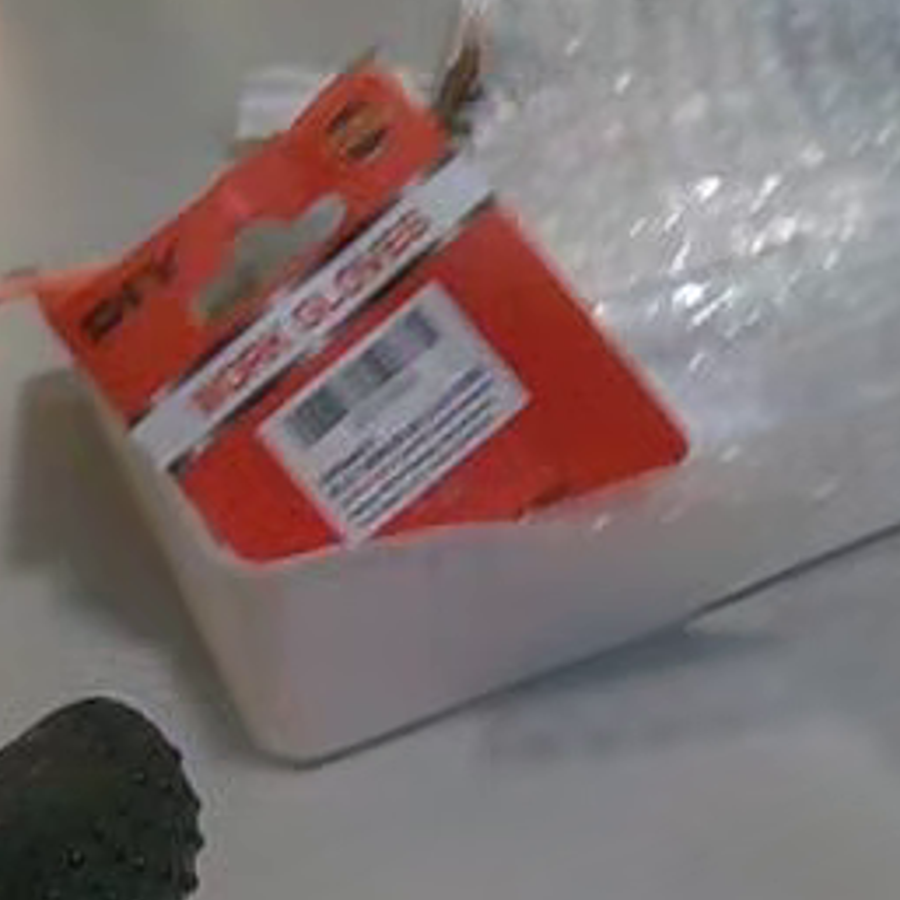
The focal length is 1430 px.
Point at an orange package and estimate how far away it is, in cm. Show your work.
Pixel: (341, 348)
Edges: (184, 491), (532, 249)
Span in pixels = √((532 − 184)² + (491 − 249)²) = 424 px
Real span ≈ 5.2 cm
Distance = focal length × real span / span in pixels = 1430 × 5.2 / 424 = 17.5 cm
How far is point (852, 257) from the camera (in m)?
0.18
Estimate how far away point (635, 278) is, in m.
0.18
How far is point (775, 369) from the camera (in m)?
0.18
